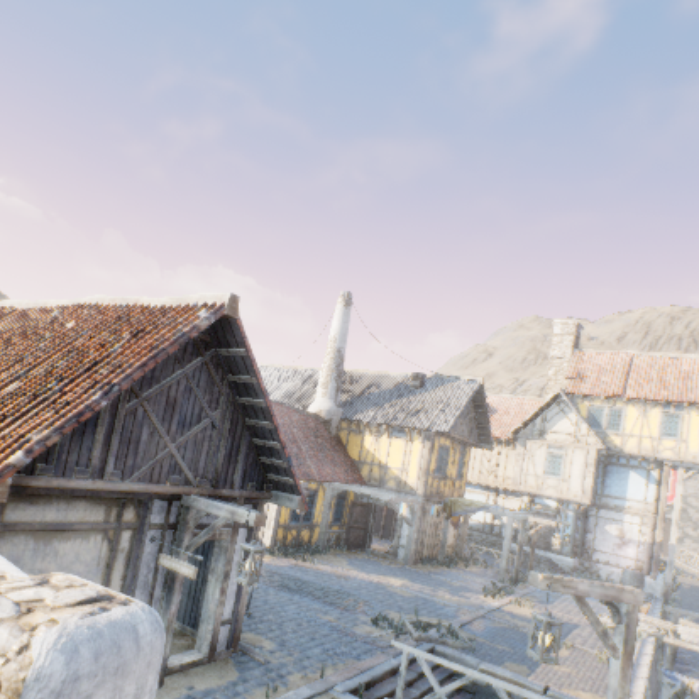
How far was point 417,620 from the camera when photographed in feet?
46.4

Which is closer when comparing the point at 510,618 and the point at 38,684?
the point at 38,684

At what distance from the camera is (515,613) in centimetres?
1821

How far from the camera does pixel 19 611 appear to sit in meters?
1.72

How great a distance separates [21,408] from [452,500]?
73.7 feet

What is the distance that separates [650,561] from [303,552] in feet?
65.7

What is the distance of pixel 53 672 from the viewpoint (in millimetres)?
1556

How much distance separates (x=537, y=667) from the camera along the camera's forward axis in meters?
13.0

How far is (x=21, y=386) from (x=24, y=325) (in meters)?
3.18

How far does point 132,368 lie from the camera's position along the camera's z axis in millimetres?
6461

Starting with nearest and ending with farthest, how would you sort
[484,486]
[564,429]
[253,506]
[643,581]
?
[253,506]
[643,581]
[564,429]
[484,486]

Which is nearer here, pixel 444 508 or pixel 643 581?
pixel 444 508

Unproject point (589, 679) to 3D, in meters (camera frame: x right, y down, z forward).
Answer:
(5.56, 7.82, 13.03)

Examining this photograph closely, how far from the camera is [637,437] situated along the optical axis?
30703 mm

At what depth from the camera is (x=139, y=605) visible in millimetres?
2072

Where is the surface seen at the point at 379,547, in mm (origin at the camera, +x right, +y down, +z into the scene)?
(1389, 9906, 26519)

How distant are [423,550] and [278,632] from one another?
14.4 meters

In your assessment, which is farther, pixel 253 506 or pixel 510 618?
pixel 510 618

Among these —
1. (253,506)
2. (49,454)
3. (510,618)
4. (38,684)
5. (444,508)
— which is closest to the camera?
(38,684)

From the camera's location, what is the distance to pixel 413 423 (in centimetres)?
2455

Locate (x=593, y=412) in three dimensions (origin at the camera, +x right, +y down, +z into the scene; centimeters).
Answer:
(1322, 369, 3200)

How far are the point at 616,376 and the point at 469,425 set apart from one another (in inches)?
398

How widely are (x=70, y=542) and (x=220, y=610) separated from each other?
11.7 ft
